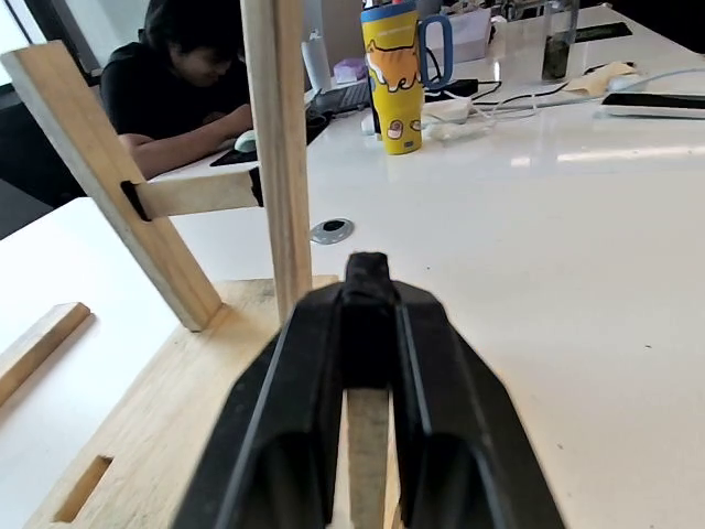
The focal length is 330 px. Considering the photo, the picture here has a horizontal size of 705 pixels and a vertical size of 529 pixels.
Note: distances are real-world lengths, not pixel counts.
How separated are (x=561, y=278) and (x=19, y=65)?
0.397 meters

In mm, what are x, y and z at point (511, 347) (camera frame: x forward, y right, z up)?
(232, 106, -47)

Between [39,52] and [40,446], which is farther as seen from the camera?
[40,446]

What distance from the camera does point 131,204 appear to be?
0.793ft

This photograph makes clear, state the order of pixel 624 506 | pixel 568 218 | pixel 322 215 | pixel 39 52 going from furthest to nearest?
pixel 322 215
pixel 568 218
pixel 39 52
pixel 624 506

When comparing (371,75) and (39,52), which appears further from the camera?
(371,75)

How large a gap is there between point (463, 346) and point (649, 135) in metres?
0.558

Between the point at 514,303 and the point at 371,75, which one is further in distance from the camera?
the point at 371,75

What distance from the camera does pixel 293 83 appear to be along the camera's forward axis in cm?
17.4

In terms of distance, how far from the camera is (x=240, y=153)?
0.831m

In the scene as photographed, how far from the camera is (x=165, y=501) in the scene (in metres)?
0.175

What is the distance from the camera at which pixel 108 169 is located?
0.231m

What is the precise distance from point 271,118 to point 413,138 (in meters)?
0.455

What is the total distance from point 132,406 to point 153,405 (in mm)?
17

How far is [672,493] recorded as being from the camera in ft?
0.496

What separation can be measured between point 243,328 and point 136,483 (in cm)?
11.8

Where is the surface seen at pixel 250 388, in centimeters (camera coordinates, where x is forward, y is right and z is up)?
(6.5, -2.1, -2.1)

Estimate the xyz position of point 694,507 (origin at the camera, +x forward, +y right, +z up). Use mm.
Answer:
(144, 151, -102)

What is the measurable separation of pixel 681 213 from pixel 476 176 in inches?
8.50

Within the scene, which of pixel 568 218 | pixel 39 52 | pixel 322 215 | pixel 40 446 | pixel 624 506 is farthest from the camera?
pixel 322 215

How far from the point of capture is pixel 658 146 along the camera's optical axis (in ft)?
1.345

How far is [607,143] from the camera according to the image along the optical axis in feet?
1.459

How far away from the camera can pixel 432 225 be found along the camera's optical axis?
0.380 m
